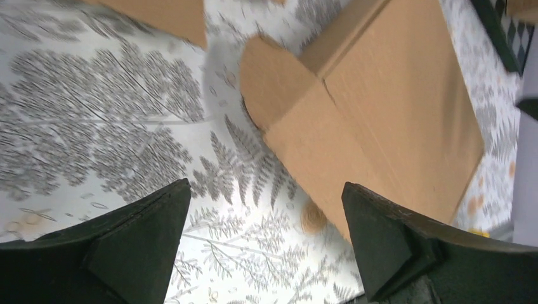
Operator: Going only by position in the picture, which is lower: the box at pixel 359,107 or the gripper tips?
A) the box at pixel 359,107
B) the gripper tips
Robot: B)
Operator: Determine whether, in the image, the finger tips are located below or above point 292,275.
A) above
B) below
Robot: A)
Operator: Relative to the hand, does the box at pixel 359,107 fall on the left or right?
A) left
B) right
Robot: B)
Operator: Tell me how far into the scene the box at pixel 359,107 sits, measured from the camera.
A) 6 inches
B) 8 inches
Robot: B)
